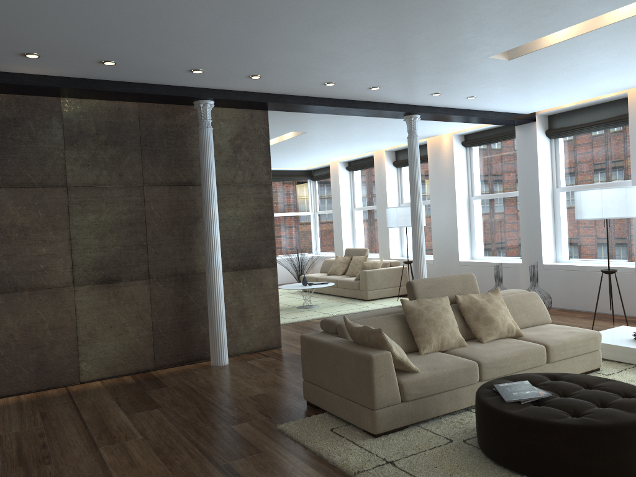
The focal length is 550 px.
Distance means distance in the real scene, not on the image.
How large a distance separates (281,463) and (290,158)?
9.29m

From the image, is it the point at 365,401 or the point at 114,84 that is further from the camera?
the point at 114,84

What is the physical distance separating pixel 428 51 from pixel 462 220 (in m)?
5.61

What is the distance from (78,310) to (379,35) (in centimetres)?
394

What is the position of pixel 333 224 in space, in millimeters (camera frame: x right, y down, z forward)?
(396, -350, 13779)

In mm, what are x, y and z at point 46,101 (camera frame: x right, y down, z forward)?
(-2687, -1357, 5459)

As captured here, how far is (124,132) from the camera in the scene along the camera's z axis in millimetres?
5835

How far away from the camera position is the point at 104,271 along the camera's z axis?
572cm

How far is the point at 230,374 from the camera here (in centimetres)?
564

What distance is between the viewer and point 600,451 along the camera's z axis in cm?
285

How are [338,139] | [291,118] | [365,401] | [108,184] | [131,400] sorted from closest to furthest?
1. [365,401]
2. [131,400]
3. [108,184]
4. [291,118]
5. [338,139]

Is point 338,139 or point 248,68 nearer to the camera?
point 248,68

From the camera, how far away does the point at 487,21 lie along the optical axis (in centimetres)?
432

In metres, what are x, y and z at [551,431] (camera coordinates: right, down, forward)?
(1.24, 1.02, 2.93)

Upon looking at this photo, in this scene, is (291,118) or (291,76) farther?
(291,118)

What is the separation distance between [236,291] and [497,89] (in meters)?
3.97

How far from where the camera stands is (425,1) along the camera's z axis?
3.86 metres

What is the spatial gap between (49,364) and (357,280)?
6.14 meters

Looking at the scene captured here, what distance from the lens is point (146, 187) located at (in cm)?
595

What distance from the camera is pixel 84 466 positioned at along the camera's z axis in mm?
3566

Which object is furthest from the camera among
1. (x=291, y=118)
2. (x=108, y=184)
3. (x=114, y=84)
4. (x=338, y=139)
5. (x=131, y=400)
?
(x=338, y=139)

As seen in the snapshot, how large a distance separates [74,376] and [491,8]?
5080 mm

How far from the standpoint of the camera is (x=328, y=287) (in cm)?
1136
